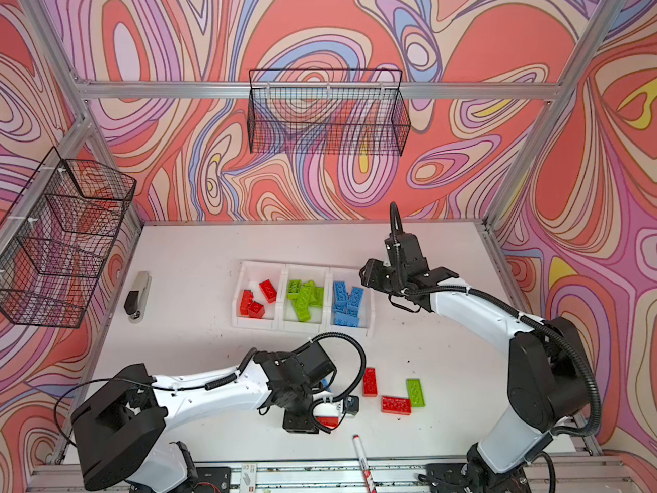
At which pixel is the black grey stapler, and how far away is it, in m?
(135, 303), 0.990 m
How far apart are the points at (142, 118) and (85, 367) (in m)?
0.675
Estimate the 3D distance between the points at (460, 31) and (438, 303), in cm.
65.5
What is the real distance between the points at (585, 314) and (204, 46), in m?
1.089
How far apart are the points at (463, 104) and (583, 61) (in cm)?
26.2
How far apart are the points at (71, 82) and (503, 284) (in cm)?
128.3
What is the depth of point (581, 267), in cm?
87.7
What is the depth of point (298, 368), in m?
0.649
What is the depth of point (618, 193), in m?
0.775
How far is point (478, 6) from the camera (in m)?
0.817
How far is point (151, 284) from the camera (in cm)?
107.7
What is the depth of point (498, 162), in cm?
111.8
